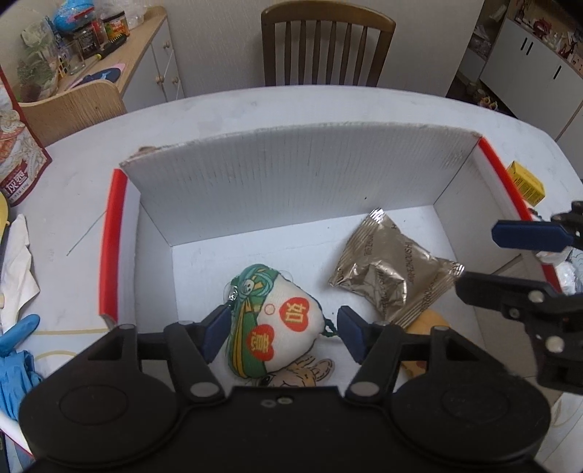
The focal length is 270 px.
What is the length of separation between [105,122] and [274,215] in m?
0.33

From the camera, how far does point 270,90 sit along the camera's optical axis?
343 mm

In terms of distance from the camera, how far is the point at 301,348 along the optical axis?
0.14 m

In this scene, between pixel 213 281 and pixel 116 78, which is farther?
pixel 116 78

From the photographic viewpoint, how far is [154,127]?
0.30m

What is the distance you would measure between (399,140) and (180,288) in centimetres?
20.7

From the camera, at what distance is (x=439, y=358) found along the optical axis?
6.8 centimetres

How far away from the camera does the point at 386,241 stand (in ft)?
0.66

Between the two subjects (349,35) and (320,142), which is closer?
(320,142)

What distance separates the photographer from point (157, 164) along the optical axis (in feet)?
0.49

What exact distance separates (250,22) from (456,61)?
3.174 feet

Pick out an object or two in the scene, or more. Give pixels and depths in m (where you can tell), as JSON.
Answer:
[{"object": "white cardboard box", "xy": [292, 182], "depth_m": 0.195}, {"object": "wooden chair", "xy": [328, 44], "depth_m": 0.747}, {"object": "blue glove", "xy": [15, 349]}]

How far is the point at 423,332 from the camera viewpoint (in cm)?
16.0

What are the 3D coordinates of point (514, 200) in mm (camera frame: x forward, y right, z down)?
(149, 172, -36)

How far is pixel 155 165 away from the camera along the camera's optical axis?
14.8cm

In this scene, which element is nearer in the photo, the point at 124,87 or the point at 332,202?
the point at 332,202

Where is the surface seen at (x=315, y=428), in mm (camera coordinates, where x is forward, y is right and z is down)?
(47, 6, 37)

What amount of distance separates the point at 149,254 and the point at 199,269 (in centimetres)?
5.7
